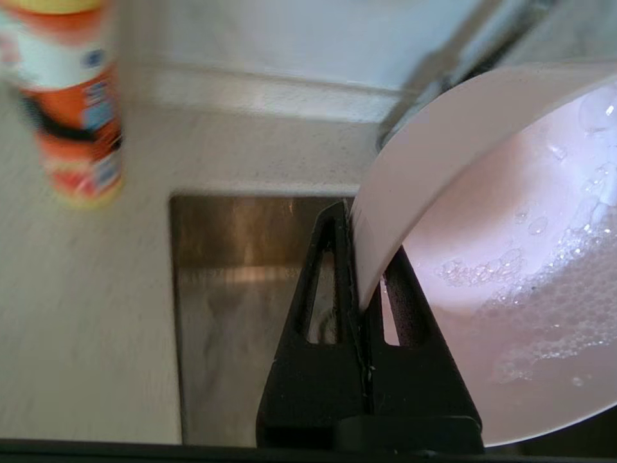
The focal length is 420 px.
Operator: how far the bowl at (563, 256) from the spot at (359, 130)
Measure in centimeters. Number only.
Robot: 36.6
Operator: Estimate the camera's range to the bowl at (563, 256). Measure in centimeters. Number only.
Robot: 16.6
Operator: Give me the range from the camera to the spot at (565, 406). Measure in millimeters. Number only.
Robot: 155
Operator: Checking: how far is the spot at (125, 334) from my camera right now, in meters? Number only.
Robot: 0.311
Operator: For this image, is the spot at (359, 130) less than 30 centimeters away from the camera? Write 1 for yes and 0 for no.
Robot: 0
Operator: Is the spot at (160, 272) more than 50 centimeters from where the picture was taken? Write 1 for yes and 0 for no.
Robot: 0
